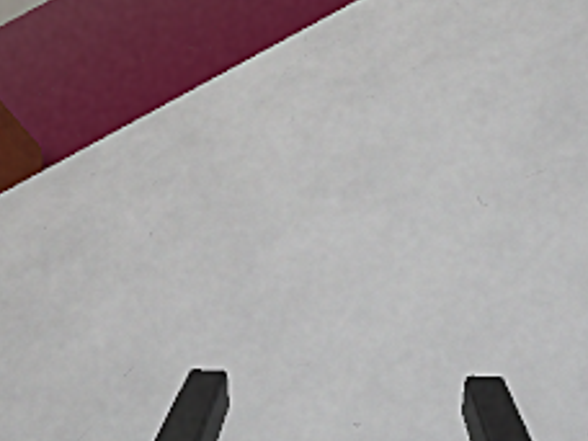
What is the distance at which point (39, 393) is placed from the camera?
1.076 ft

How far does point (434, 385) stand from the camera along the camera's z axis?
9.48 inches

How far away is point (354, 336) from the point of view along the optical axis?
27.5 centimetres

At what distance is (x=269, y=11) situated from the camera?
107.69 inches
